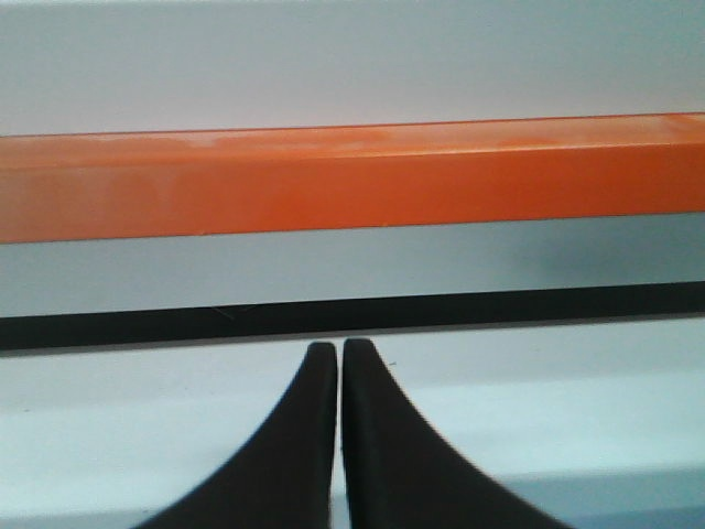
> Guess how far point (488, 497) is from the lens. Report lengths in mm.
63
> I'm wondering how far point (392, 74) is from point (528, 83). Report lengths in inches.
1.6
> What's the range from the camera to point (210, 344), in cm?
19.1
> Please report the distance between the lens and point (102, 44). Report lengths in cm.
14.4
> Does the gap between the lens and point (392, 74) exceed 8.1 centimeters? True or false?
true
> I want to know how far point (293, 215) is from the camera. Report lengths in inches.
5.8
